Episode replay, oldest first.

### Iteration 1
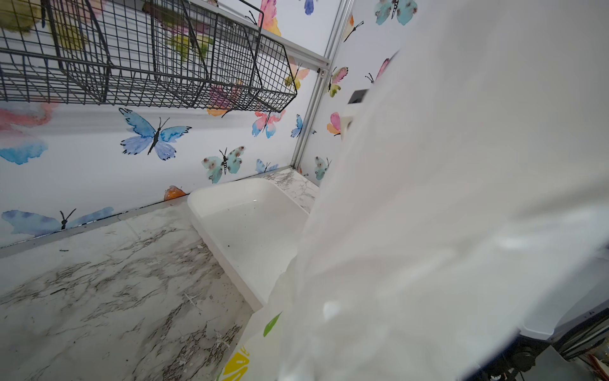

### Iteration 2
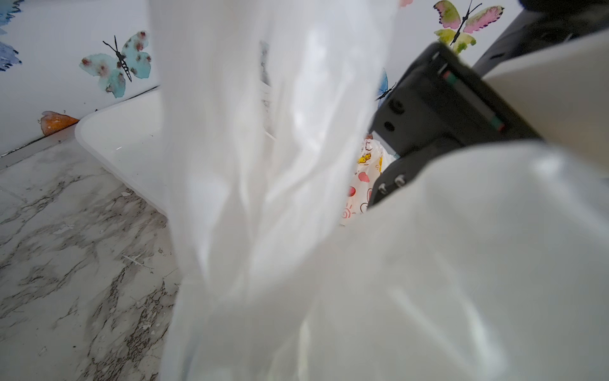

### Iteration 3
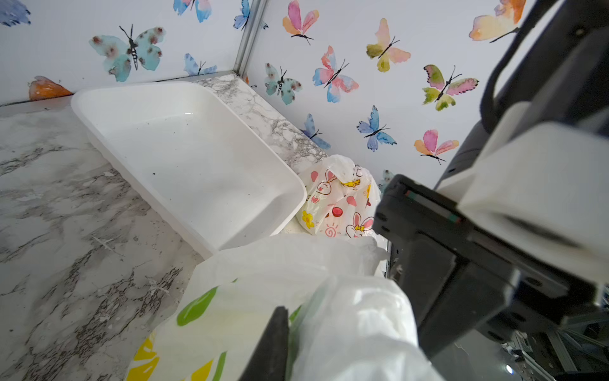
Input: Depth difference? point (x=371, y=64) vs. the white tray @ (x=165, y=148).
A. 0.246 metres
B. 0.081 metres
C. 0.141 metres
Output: A
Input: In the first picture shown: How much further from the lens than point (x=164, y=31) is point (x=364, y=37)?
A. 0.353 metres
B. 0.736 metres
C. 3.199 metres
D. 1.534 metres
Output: A
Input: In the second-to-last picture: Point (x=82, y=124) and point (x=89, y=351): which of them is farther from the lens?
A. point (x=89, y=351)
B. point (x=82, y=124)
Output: B
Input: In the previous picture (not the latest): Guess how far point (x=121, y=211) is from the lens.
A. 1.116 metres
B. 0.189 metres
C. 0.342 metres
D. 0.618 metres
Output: C
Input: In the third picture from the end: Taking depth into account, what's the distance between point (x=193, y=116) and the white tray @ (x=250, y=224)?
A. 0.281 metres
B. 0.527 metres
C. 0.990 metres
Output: A
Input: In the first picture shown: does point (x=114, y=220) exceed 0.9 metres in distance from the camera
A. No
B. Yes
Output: A
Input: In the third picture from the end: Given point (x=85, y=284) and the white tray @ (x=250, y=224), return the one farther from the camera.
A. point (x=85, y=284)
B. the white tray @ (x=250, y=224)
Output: B
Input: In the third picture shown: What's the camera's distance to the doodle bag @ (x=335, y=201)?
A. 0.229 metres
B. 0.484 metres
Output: B
